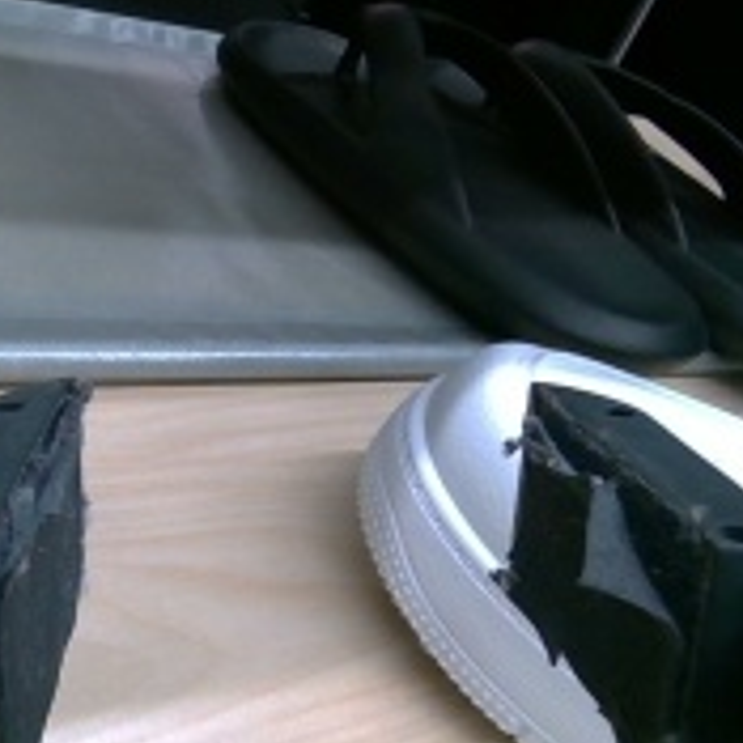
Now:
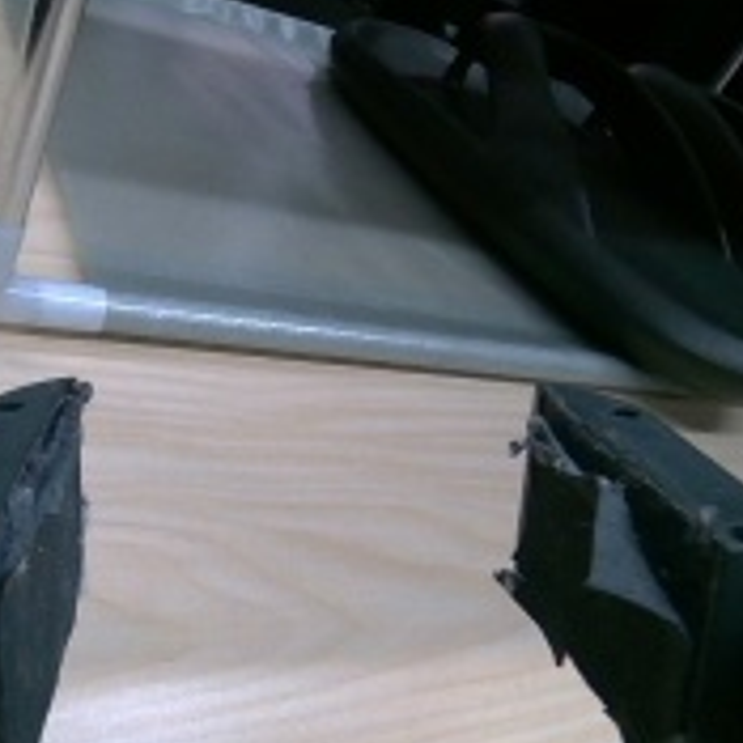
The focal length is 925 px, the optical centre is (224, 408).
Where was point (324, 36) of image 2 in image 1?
[213, 42]
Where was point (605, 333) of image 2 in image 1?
[492, 322]
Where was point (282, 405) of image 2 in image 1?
[152, 435]
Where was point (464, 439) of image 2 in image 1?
[347, 447]
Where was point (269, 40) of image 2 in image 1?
[156, 53]
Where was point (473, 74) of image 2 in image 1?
[361, 67]
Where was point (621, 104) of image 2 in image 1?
[507, 85]
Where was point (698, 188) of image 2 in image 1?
[583, 164]
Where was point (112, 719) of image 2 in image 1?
out of view
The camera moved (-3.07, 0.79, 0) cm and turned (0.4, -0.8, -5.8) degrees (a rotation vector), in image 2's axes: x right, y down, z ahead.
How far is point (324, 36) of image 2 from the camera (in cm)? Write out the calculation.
Same point in image 1: (213, 42)
Lens distortion: small
Without the rotation = (213, 42) rotated by (-0.4, 0.8, 5.8) degrees = (263, 51)
Disparity in x = 263 − 324 = -61 px
Pixels from centre = 263 − 224 = 39 px
Depth = (focal length × move right − pixels from centre × move ahead) ÷ disparity = (925 × (-3.07) − 39 × 0) ÷ (-61) = (-2839.75 − 0) ÷ (-61) = -2839.75 ÷ (-61) = 46.6 cm
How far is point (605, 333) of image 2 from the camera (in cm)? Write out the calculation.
Same point in image 1: (492, 322)
Lens distortion: small
Without the rotation = (492, 322) rotated by (-0.4, 0.8, 5.8) degrees = (513, 356)
Disparity in x = 513 − 605 = -92 px
Pixels from centre = 513 − 224 = 289 px
Depth = (focal length × move right − pixels from centre × move ahead) ÷ disparity = (925 × (-3.07) − 289 × 0) ÷ (-92) = (-2839.75 − 0) ÷ (-92) = -2839.75 ÷ (-92) = 30.9 cm
